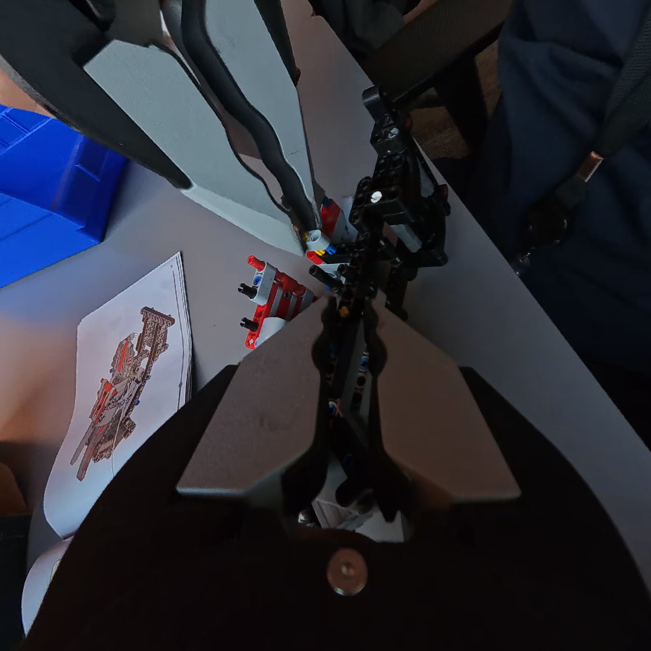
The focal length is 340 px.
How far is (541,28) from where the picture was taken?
0.654ft

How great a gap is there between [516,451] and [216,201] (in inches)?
5.22

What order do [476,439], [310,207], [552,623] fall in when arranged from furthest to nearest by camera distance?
[310,207] > [476,439] > [552,623]

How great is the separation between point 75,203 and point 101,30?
0.991 feet

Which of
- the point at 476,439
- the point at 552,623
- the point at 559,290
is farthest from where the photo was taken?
the point at 559,290

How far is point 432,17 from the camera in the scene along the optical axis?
0.39 meters

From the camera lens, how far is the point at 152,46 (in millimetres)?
112

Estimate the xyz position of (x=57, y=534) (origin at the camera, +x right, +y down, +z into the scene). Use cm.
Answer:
(-18.2, 14.4, 24.6)

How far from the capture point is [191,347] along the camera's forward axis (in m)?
0.26

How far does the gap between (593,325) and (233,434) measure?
265 mm

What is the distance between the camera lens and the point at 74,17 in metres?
0.10

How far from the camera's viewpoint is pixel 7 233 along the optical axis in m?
0.36

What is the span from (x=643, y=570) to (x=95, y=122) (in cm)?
23.6

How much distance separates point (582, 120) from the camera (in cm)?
18.3

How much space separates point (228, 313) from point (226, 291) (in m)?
0.02

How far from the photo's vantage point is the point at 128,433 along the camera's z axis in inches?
9.55

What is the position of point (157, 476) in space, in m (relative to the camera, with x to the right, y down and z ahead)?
(-0.032, 0.030, 0.069)

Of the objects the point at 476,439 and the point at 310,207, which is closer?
the point at 476,439

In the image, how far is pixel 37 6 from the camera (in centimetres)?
9.7

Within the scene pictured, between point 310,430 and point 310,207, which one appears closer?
point 310,430

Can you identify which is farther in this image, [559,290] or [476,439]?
[559,290]

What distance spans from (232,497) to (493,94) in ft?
5.00

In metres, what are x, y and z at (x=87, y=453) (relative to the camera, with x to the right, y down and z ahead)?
(-0.167, 0.092, 0.254)
